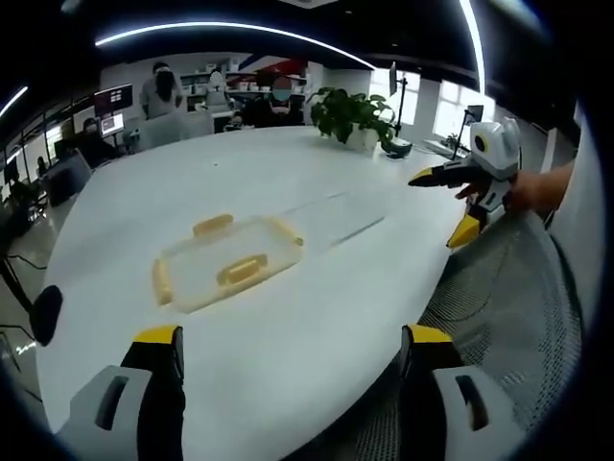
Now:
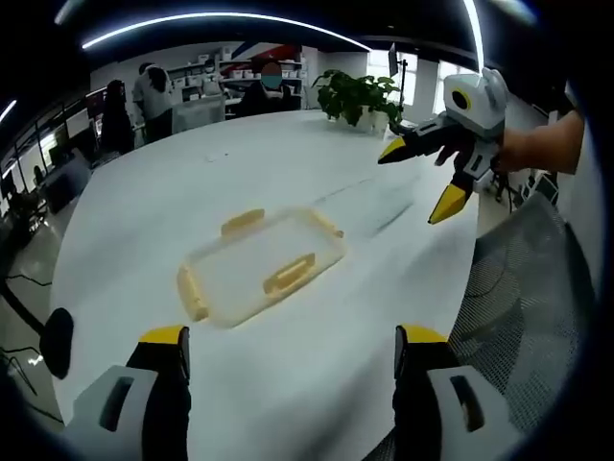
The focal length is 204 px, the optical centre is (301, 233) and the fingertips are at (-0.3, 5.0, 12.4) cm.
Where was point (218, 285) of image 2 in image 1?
[184, 277]
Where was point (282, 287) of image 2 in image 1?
[235, 281]
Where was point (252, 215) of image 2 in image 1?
[221, 220]
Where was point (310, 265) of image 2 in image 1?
[262, 265]
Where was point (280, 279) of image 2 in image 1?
[232, 273]
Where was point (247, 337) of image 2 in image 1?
[200, 321]
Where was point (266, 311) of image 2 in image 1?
[221, 302]
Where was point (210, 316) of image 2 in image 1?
[173, 301]
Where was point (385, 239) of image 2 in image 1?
[346, 249]
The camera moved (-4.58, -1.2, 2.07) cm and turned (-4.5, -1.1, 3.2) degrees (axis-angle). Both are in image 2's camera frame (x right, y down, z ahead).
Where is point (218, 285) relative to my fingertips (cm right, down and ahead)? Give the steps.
Same point in image 1: (184, 277)
Lens distortion: too large to triangulate
Depth by eye ≈ 20.1 cm
Right of the camera ≈ -8.9 cm
Down from the camera ≈ 5.6 cm
From the fingertips = (right, down, depth) - fingertips = (-8.9, 5.6, 20.1) - (-0.3, 5.0, 12.4) = (-8.6, 0.6, 7.7) cm
Between the fingers? no
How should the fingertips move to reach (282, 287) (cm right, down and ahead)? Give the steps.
Same point in image 1: (235, 281)
Lens distortion: too large to triangulate
Depth by eye ≈ 18.5 cm
Right of the camera = (x - centre x) * depth / focal length = (282 - 301) * 18.5 / 204 = -1.7 cm
Down from the camera = (y - centre y) * depth / focal length = (287 - 233) * 18.5 / 204 = 4.9 cm
From the fingertips = (right, down, depth) - fingertips = (-1.7, 4.9, 18.5) - (-0.3, 5.0, 12.4) = (-1.4, -0.1, 6.1) cm
Between the fingers? no
